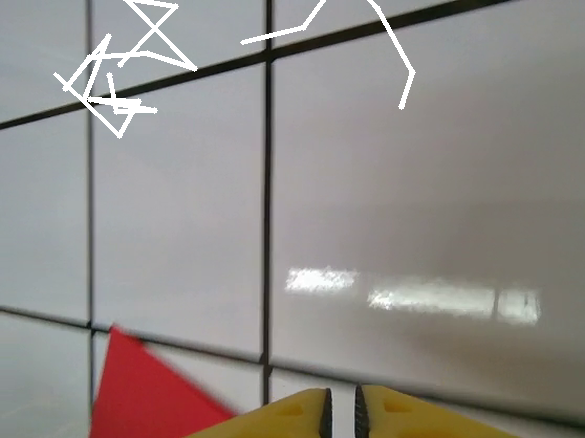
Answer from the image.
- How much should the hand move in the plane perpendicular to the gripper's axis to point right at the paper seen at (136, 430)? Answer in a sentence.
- That's 85 mm left and 69 mm down.
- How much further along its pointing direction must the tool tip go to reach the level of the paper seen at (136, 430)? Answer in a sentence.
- That'd be 52 mm.
